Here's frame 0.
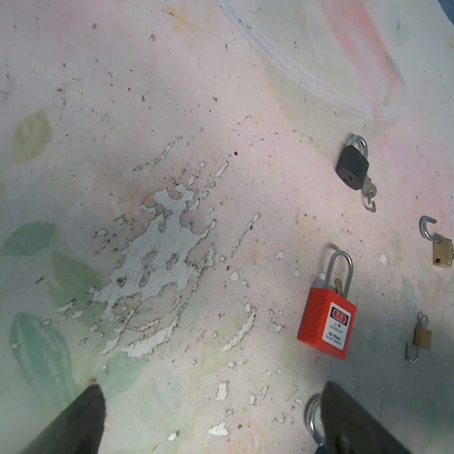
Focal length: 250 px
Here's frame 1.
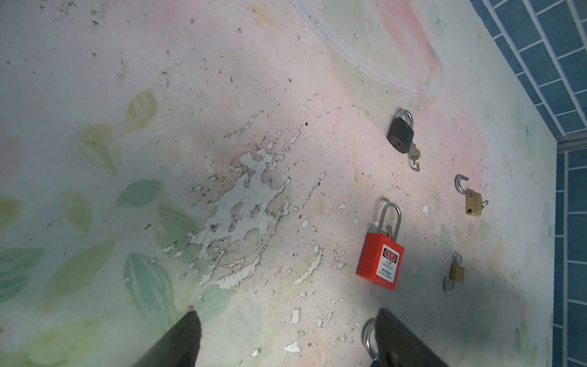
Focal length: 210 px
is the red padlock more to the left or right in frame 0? Right
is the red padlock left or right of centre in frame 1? Right
